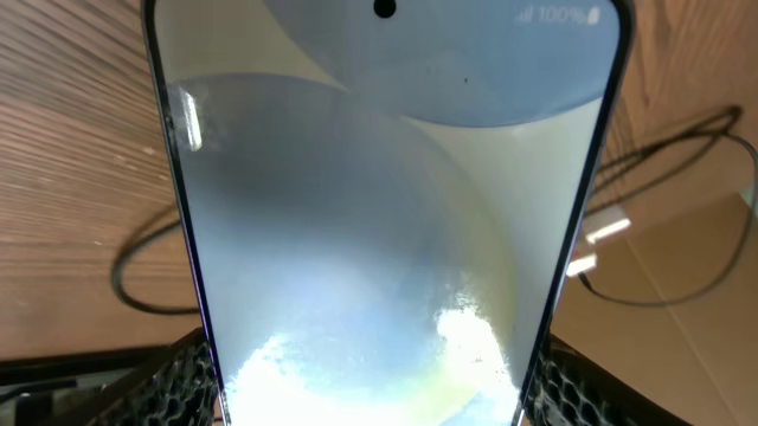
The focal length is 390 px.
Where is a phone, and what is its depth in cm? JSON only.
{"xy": [385, 124], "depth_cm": 6.6}
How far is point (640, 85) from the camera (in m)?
0.226
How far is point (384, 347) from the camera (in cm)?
8.6
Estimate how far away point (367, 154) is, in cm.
6.9
